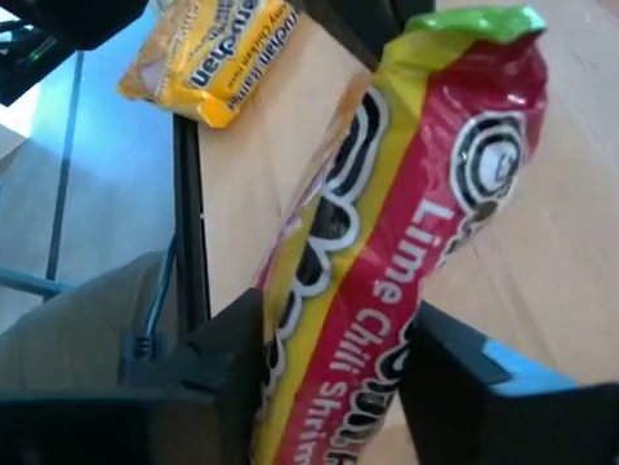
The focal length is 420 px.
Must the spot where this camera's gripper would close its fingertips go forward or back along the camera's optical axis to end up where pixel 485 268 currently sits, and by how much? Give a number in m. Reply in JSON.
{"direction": "forward", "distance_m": 0.053}

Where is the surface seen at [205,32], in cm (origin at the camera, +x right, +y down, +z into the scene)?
(-6.6, -12.7, 26.3)

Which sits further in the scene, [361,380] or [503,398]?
[361,380]

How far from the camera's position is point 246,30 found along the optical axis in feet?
0.827

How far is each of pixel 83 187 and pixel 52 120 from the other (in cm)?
81.0

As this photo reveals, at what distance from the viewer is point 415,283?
74 mm

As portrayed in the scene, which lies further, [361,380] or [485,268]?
[485,268]

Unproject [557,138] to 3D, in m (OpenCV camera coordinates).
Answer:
(0.097, -0.037, 0.168)

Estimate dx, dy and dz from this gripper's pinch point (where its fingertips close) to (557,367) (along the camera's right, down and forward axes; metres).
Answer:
(0.076, 0.026, 0.031)

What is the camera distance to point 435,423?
7.6 cm

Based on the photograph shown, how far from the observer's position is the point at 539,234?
0.518 ft

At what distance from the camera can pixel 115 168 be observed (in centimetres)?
181.7

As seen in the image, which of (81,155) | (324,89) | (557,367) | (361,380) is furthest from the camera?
(81,155)

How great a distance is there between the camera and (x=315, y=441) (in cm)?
8.2

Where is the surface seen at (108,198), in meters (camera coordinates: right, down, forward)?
(-0.860, -0.147, 1.749)

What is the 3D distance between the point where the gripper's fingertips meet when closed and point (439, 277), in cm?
7.6

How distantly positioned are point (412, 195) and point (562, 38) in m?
0.164

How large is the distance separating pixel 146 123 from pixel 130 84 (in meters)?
1.689

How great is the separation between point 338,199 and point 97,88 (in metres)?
2.564

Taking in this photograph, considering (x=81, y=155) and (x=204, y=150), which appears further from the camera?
(x=81, y=155)

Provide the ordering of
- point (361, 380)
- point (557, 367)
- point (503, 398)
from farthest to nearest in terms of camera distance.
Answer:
1. point (557, 367)
2. point (361, 380)
3. point (503, 398)

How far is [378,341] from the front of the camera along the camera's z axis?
76 mm

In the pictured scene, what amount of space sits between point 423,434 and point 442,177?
1.93 inches

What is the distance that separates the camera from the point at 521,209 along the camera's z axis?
0.164 meters

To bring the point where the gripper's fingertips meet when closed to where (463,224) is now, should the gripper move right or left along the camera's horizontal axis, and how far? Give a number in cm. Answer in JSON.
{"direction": "right", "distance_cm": 2.1}

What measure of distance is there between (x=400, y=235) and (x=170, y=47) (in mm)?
265

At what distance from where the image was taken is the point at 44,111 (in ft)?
8.226
